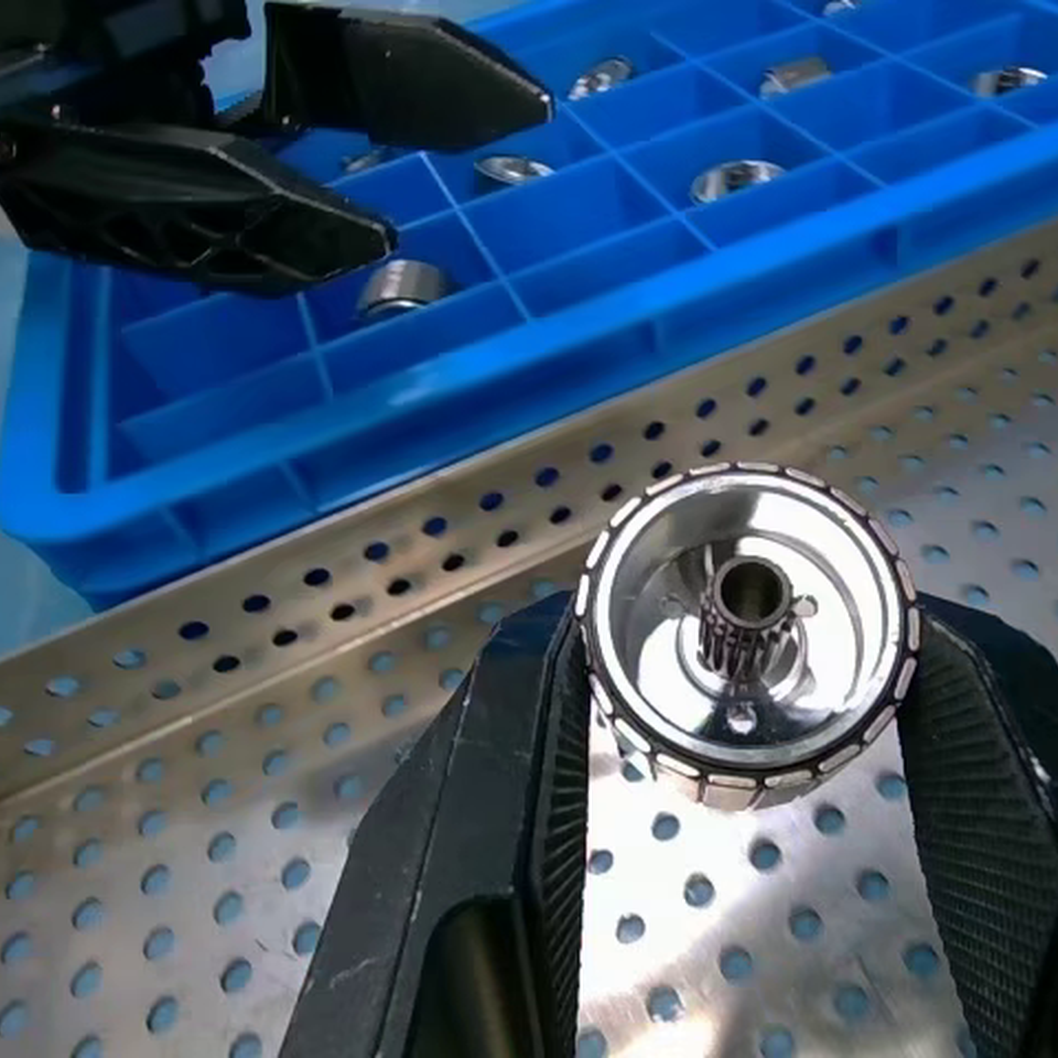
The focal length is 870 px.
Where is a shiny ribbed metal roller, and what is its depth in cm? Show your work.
Position in the image: (746, 600)
Edge pixels: (593, 667), (914, 598)
Size in the image = √((914 - 593)² + (667 - 598)²) = 328 px
Real size ≈ 3.3 cm
Depth = focal length · real size / size in the image = 870 · 3.3 / 328 = 8.8 cm
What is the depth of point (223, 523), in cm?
19.4
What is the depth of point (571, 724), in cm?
7.8
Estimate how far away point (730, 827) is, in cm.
17.8
